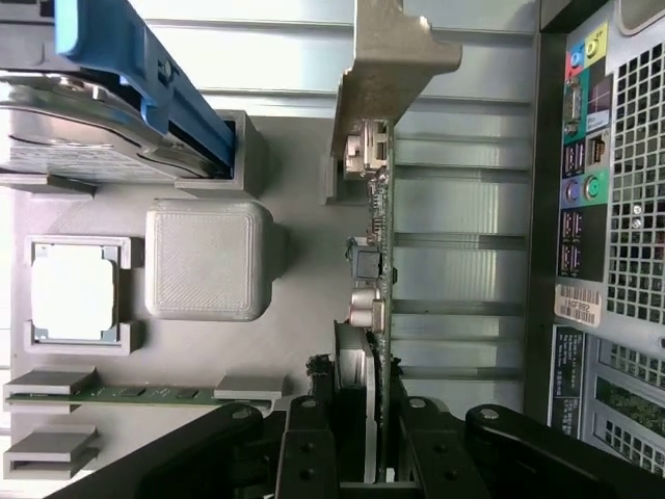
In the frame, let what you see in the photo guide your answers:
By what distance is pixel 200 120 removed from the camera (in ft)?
0.478

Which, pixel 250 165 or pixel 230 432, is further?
pixel 250 165

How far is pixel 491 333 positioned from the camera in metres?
0.243

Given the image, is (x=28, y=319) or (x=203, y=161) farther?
(x=28, y=319)

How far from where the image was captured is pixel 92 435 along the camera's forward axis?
0.235 m

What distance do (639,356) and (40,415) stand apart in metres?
0.319

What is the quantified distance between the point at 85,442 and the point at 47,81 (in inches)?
8.56

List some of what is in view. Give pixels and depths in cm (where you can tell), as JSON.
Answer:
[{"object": "gpu", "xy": [380, 217]}, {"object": "narrow green memory stick", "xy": [147, 393], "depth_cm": 22.3}, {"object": "processor", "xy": [74, 291], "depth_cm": 21.9}, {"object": "grey block", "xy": [207, 258], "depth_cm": 9.5}]

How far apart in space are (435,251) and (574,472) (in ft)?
0.550

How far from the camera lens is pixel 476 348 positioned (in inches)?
9.59

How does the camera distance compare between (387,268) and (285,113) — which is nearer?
(387,268)

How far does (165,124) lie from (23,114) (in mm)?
33

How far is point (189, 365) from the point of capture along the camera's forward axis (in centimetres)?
23.7

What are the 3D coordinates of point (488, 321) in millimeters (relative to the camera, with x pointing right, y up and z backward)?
(94, -40, -243)

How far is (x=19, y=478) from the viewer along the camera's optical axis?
21.4 centimetres

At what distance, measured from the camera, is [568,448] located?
87mm

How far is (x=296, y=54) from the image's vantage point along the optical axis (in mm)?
237

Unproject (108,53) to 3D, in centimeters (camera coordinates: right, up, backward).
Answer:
(-4.4, 4.0, -8.1)
